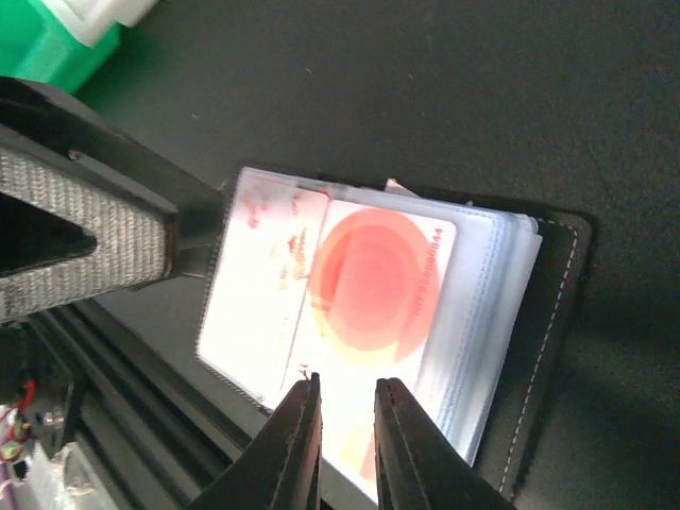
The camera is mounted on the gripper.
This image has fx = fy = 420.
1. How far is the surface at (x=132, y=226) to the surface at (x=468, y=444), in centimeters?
10.6 centimeters
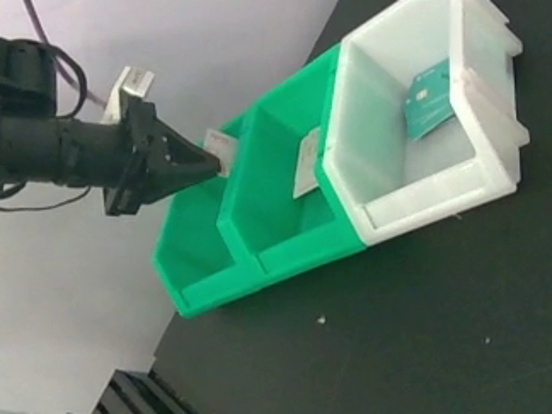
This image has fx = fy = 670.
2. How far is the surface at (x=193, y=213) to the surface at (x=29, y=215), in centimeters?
18.2 centimeters
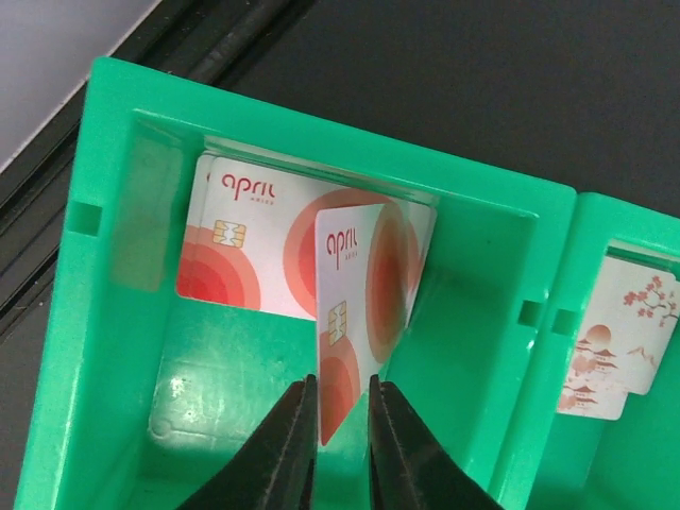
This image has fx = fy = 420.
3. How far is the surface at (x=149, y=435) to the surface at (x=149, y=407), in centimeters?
1.5 centimeters
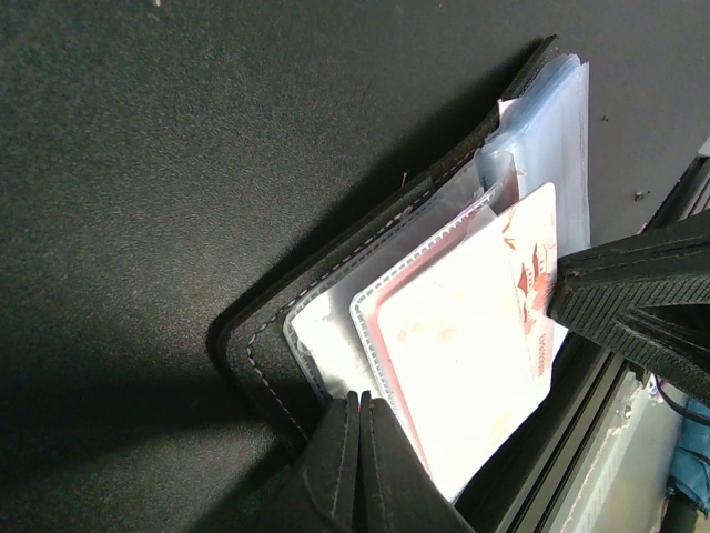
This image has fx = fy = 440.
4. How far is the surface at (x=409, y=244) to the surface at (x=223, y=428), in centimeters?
5.1 centimeters
